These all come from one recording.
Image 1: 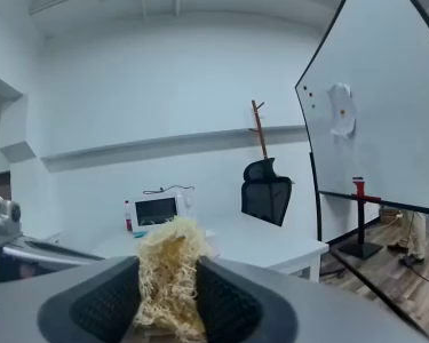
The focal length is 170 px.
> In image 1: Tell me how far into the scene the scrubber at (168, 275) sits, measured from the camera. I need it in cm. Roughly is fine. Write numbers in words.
Ten centimetres.
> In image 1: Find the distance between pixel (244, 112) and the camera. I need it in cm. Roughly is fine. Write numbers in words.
One hundred sixty-four centimetres.
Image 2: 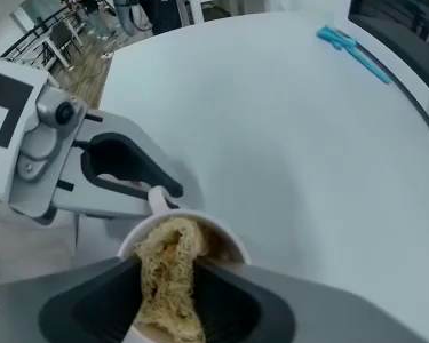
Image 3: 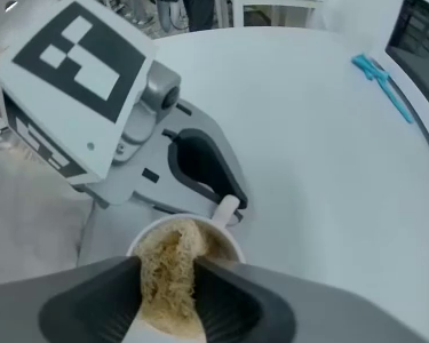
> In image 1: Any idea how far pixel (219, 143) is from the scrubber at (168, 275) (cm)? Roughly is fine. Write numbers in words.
One hundred sixty-two centimetres.
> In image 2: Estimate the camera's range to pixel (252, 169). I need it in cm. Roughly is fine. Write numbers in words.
Twenty-two centimetres.
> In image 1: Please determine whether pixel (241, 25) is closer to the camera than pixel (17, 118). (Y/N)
N.
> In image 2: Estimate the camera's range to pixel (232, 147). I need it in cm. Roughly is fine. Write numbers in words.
Twenty-three centimetres.
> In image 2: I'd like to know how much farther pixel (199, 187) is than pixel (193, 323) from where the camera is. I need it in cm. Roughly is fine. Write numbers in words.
Twelve centimetres.
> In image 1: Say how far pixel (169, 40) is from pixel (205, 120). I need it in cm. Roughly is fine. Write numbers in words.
One hundred centimetres.
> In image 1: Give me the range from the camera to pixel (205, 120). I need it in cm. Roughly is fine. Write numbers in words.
One hundred fifty-three centimetres.
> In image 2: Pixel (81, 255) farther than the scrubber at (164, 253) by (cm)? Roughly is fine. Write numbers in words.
Six centimetres.
